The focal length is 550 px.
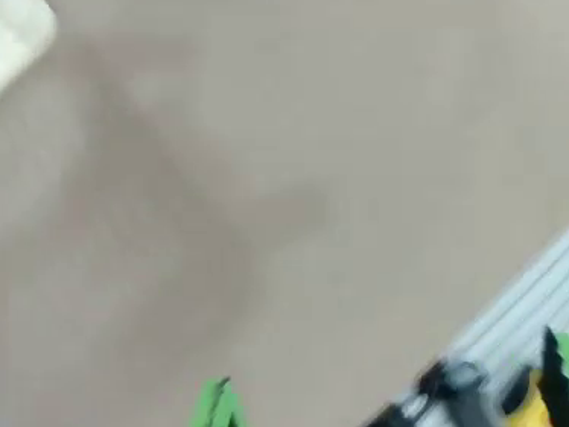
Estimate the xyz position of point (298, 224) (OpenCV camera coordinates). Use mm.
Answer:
(9, 7, 344)

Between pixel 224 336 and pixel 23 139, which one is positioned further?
pixel 224 336

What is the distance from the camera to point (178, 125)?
1.019 ft

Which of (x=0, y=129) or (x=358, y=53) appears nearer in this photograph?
(x=0, y=129)

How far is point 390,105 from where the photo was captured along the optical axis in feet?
1.122

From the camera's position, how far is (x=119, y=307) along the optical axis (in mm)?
324

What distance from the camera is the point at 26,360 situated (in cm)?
31.4

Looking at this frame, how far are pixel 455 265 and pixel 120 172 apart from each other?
9.35 inches

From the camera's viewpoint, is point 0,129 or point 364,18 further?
point 364,18

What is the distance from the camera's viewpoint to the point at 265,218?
337mm

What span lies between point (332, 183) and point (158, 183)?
0.107m

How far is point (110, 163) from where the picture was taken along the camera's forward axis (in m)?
0.305

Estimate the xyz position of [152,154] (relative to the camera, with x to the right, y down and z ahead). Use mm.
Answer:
(-76, -34, 310)

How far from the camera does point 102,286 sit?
0.319m

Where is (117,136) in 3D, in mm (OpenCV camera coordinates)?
(-95, -44, 303)

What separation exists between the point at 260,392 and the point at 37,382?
5.91 inches

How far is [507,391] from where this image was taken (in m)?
0.610

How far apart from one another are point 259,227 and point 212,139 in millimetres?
61

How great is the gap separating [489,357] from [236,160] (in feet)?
1.384

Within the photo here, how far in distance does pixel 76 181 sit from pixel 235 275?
0.112m

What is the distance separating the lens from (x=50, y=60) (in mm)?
282
